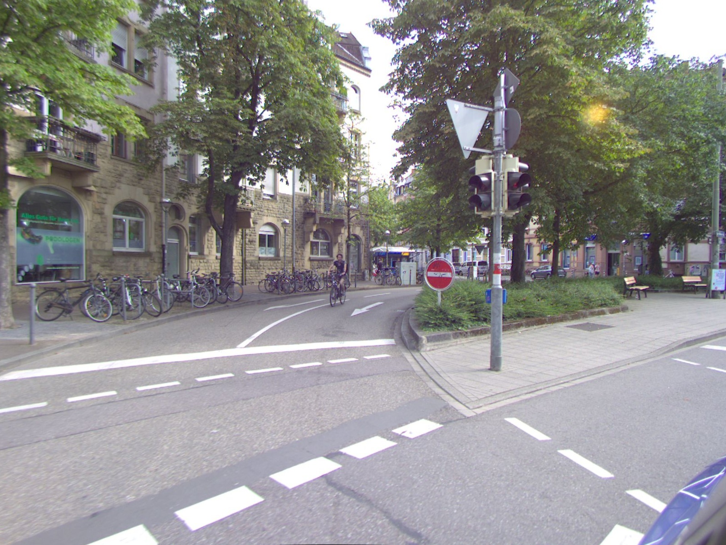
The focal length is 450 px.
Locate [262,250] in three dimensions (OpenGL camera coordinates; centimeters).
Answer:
(-620, 128, -2728)

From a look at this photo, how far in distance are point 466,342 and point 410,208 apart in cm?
2771

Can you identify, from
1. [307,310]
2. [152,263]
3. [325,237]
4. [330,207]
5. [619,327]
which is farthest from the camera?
[325,237]

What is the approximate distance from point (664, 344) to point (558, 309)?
2998mm

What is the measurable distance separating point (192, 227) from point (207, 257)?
171 cm

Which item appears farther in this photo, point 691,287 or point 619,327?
point 691,287

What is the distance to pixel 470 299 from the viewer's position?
31.8ft

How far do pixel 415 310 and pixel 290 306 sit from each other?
6.74 meters

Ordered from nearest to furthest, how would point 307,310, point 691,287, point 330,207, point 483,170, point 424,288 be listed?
point 483,170
point 424,288
point 307,310
point 691,287
point 330,207

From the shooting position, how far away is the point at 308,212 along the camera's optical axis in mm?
29817

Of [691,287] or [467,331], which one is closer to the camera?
[467,331]

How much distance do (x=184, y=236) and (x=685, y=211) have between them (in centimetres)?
2701

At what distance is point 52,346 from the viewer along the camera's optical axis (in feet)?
23.5

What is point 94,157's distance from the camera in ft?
50.3

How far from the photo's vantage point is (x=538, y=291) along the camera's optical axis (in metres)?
12.7

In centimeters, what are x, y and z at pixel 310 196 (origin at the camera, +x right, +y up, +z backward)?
(-358, 493, -3036)

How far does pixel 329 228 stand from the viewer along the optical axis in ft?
105

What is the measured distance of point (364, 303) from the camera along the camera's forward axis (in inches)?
650

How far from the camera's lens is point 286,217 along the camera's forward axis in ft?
94.2

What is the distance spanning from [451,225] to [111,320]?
10141 millimetres

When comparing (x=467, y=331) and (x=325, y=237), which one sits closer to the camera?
(x=467, y=331)

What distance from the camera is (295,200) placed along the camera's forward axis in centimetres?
2939

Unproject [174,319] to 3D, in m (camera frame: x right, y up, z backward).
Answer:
(-5.02, -1.19, -11.69)
